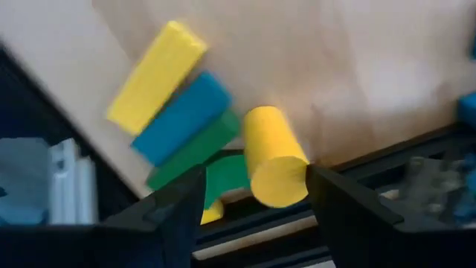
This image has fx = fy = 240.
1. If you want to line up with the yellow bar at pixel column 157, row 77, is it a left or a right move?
Left.
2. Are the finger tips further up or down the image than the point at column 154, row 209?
Up.
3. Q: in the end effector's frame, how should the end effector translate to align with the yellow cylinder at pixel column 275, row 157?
0.2 inches to the right; 0.5 inches up.
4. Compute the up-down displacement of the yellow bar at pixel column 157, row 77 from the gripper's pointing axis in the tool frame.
1.5 inches up.
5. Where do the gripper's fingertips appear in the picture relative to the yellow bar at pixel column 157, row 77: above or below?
Below.
